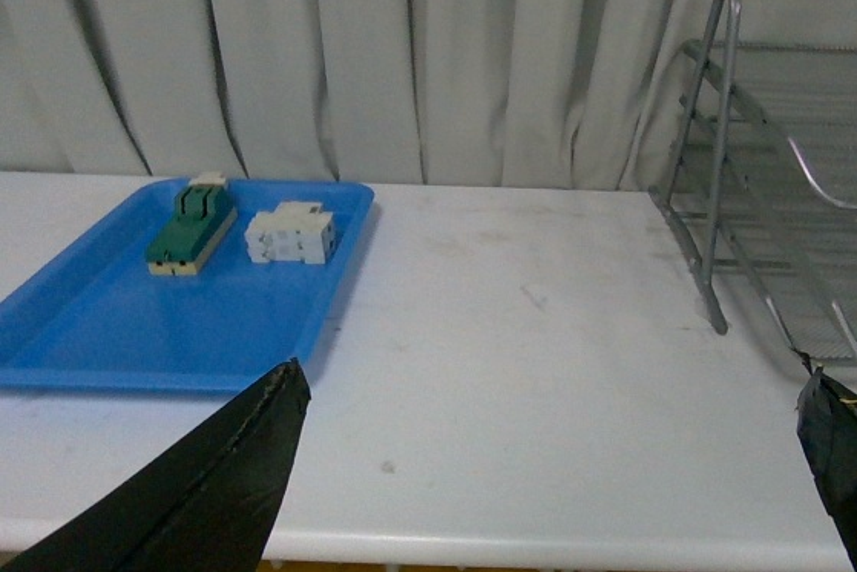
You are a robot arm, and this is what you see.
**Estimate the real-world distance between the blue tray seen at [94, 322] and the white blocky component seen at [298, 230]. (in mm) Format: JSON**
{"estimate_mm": 189}

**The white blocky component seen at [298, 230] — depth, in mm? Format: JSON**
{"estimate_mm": 594}

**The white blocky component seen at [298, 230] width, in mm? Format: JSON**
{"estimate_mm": 85}

